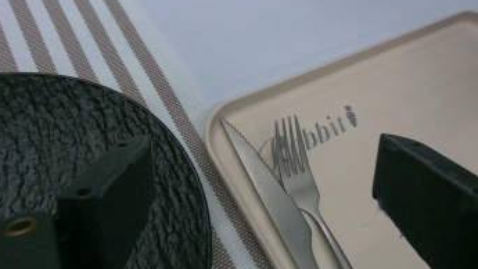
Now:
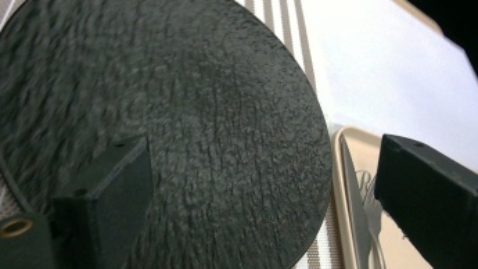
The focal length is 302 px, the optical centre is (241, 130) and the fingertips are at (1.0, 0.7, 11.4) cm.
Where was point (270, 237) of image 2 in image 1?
out of view
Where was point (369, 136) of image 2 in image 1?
[259, 93]
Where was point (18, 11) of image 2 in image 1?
out of view
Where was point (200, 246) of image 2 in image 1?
out of view
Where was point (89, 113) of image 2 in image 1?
out of view
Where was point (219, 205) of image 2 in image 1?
out of view
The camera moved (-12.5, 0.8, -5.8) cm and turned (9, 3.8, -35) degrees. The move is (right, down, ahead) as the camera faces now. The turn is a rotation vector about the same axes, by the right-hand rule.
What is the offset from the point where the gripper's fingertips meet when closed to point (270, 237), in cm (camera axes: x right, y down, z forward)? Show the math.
Match in image 1: out of view, so can't triangulate
Depth by eye ≈ 17.9 cm
Right of the camera = (x − centre x) × depth ÷ focal length = (270 − 241) × 17.9 ÷ 302 = 1.7 cm
Down from the camera = (y − centre y) × depth ÷ focal length = (237 − 130) × 17.9 ÷ 302 = 6.3 cm
Offset = (right, down, depth) − fingertips = (1.7, 6.3, 17.9) − (1.0, 0.7, 11.4) = (0.7, 5.6, 6.5) cm
Between the fingers? no
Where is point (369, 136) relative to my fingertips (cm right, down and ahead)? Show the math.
Match in image 1: (259, 93)
Lens distortion: small
Corrected for the turn = (259, 93) rotated by (-9, -3.8, 35) degrees = (244, 149)
Shift in x = 244 − 369 = -125 px
Pixels from centre = 244 − 241 = 3 px
Depth = (focal length × move right − pixels from centre × move ahead) ÷ shift = (302 × (-12.5) − 3 × (-5.8)) ÷ (-125) = (-3775 − (-17.4)) ÷ (-125) = -3757.6 ÷ (-125) = 30.1 cm
Right of the camera = (x − centre x) × depth ÷ focal length = (369 − 241) × 30.1 ÷ 302 = 12.8 cm
Down from the camera = (y − centre y) × depth ÷ focal length = (136 − 130) × 30.1 ÷ 302 = 0.6 cm
Offset = (right, down, depth) − fingertips = (12.8, 0.6, 30.1) − (1.0, 0.7, 11.4) = (11.8, -0.1, 18.7) cm
Between the fingers? no
